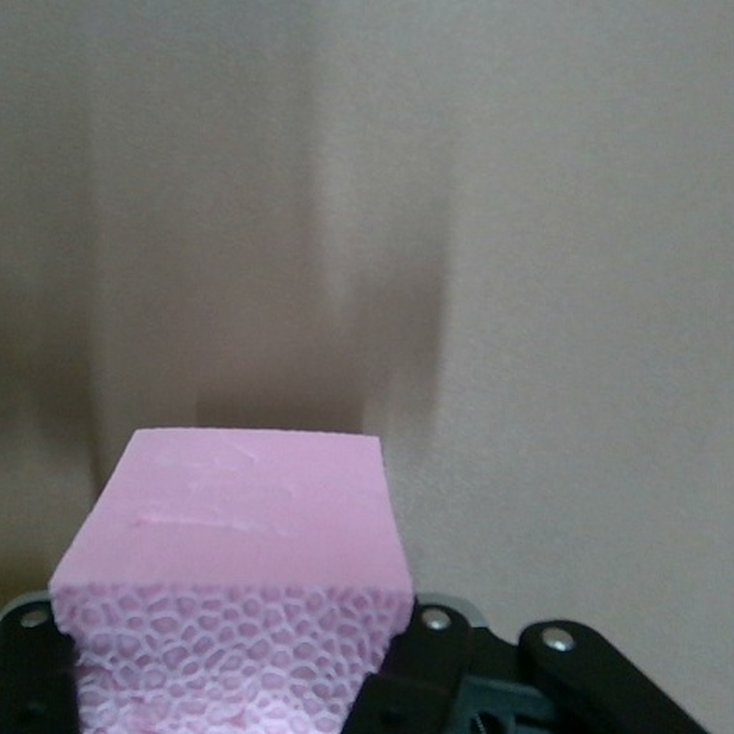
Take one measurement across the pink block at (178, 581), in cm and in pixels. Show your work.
True size ≈ 5.7 cm
Edge pixels: (51, 581), (409, 581)
Size in pixels = 409 − 51 = 358 px
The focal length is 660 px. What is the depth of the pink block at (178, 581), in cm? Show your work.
Depth = focal length × true size / size in pixels = 660 × 5.7 / 358 = 10.5 cm
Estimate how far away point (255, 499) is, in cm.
12.7
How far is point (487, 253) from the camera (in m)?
0.161
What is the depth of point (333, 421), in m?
0.171
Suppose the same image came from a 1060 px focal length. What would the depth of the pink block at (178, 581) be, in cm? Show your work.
Depth = focal length × true size / size in pixels = 1060 × 5.7 / 358 = 16.9 cm
